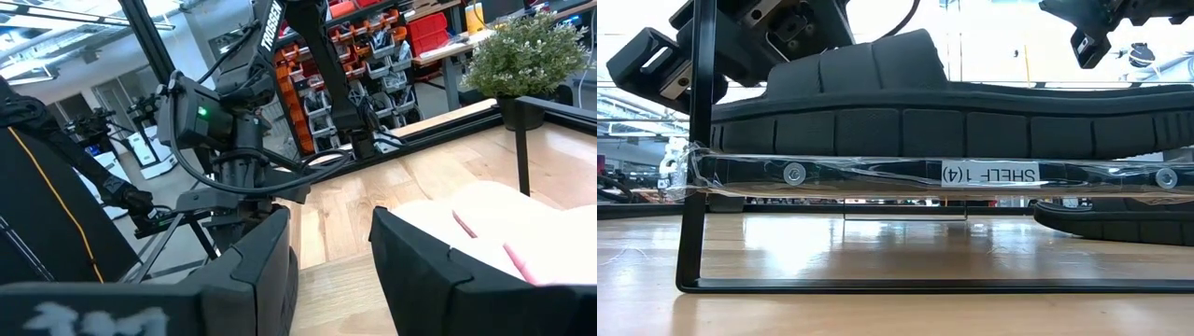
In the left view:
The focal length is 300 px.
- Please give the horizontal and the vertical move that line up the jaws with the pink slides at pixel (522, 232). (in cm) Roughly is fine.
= right by 18, then down by 9
